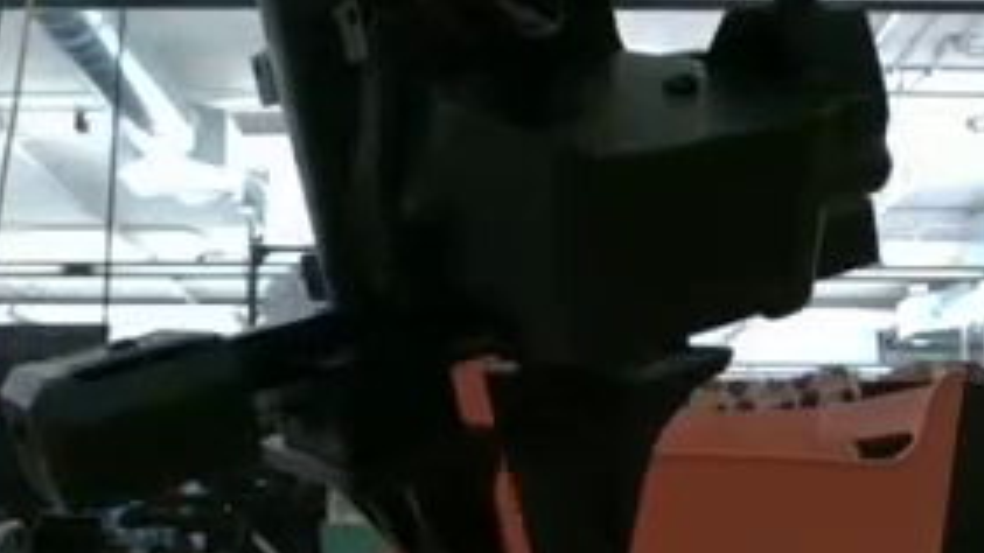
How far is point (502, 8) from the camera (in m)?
0.201
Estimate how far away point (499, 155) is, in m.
0.166
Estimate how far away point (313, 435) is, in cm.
21.6
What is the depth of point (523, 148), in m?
0.161
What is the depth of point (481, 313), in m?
0.224
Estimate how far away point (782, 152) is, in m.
0.162
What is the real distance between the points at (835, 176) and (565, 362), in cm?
8.6
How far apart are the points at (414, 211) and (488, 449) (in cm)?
4.6
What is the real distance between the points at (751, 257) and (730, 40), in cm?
4.3
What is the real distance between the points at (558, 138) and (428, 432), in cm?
6.9
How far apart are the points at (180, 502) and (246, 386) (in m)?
0.021
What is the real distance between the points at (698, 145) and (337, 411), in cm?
8.0
